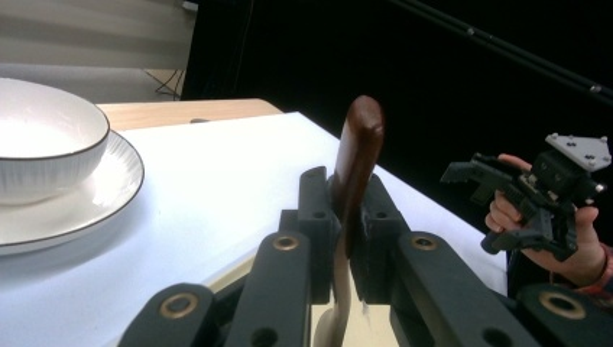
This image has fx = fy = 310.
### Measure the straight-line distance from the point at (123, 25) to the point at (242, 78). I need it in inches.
23.3

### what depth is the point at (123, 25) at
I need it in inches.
57.9

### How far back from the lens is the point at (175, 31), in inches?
68.1

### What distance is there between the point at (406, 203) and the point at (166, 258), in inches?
16.6

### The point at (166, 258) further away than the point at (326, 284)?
yes

